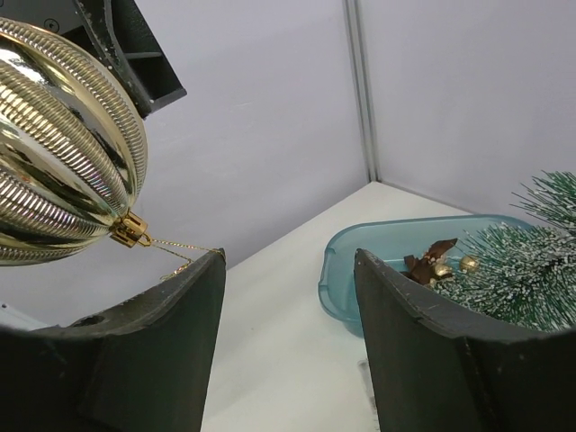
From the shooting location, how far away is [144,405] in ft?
0.228

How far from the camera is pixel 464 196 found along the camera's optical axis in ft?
2.691

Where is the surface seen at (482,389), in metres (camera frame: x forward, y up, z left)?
(0.055, -0.027, -0.030)

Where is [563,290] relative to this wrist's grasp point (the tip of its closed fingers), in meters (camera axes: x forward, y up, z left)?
(0.023, -0.019, -0.136)

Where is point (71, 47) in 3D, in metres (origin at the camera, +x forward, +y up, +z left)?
(0.103, 0.051, 0.065)

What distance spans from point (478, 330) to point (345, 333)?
567 millimetres

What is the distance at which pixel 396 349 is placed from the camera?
0.090 m

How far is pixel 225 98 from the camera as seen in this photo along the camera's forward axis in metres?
0.736

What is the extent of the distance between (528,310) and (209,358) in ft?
0.545

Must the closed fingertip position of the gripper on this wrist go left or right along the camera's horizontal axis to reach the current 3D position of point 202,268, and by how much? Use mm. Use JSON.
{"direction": "left", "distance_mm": 29}

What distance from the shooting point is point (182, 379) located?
0.298ft

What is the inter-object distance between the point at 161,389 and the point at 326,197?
0.911m

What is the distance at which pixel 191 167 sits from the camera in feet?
2.452

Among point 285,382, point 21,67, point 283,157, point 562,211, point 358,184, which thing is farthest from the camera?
point 358,184

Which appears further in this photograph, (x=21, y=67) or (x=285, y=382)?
(x=285, y=382)

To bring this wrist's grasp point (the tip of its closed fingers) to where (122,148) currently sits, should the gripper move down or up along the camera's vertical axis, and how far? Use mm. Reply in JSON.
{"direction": "up", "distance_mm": 38}

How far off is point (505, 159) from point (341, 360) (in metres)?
0.507

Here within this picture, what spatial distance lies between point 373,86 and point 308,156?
23.8 centimetres

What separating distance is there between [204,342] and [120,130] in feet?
0.232

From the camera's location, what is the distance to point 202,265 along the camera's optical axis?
12.1 centimetres

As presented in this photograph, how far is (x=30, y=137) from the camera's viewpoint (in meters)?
0.087

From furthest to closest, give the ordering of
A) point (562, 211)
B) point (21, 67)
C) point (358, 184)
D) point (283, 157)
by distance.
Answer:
point (358, 184)
point (283, 157)
point (562, 211)
point (21, 67)

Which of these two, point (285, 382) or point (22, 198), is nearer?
point (22, 198)

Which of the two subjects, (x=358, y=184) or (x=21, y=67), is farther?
(x=358, y=184)

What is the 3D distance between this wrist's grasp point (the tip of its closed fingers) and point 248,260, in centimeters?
70.6

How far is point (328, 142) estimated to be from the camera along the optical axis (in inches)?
36.07

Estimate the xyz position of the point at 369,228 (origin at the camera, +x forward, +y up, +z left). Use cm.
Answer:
(71.5, -2.0, -15.7)
